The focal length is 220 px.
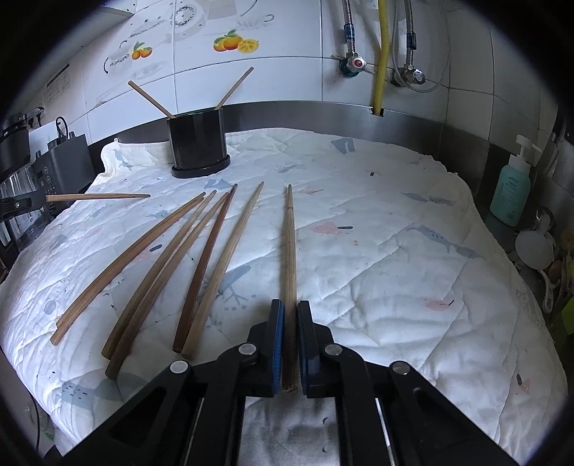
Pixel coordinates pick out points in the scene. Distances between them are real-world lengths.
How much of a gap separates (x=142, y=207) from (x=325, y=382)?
0.310 metres

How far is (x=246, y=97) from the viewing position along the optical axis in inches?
15.43

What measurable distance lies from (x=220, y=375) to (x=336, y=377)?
0.131 feet

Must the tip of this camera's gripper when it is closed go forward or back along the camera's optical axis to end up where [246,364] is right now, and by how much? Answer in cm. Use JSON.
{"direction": "back", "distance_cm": 5.8}

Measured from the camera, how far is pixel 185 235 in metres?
0.201

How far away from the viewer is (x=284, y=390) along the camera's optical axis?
9.0cm

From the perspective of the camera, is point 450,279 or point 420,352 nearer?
point 420,352

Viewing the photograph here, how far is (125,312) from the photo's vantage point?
12.3 cm

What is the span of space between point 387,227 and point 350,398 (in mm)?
185

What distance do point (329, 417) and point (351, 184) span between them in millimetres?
282

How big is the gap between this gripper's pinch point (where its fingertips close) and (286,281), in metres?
0.023

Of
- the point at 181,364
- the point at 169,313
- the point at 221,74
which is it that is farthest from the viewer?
the point at 221,74

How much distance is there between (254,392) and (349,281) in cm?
10.4

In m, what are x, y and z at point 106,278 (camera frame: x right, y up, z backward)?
(-0.165, -0.028, -0.148)

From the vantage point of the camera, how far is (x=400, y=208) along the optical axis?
0.776 ft

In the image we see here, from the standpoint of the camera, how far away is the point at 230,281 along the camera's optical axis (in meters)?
0.151

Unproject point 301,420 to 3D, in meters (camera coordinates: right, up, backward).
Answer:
(0.006, -0.079, -0.078)

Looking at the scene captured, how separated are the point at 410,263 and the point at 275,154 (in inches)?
13.43

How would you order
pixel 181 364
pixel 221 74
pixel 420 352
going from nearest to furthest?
pixel 181 364
pixel 420 352
pixel 221 74

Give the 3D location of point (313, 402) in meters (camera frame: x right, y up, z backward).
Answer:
(0.012, -0.073, -0.085)

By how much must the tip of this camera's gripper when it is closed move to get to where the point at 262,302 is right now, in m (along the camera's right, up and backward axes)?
(-0.018, 0.002, -0.006)

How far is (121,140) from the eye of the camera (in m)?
0.395

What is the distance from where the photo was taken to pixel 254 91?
0.385 m

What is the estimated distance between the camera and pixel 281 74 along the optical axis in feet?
1.187

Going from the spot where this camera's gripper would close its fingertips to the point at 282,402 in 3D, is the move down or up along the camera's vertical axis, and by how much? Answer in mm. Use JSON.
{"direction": "down", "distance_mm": 37}

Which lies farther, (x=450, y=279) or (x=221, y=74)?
(x=221, y=74)
